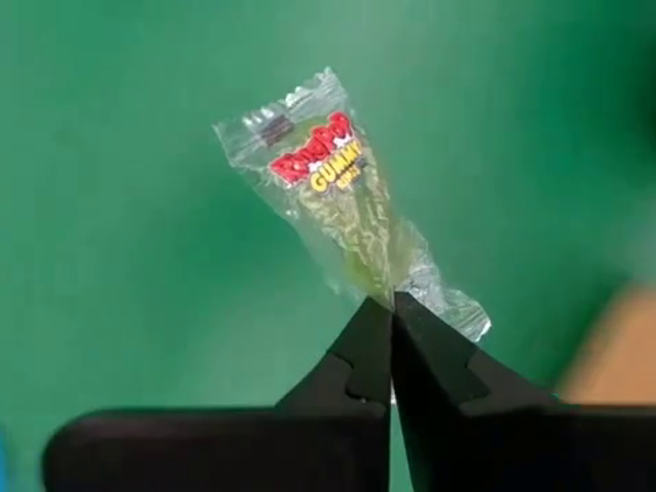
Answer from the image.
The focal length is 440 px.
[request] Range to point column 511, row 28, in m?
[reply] I'd say 0.181 metres.
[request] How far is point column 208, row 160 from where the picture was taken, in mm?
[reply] Its depth is about 163 millimetres.
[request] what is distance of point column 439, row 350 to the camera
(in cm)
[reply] About 7.4 centimetres.
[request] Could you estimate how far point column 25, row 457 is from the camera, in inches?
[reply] Depth: 6.5 inches.
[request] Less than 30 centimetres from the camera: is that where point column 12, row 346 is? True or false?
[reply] true
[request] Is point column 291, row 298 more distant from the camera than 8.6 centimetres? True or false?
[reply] true
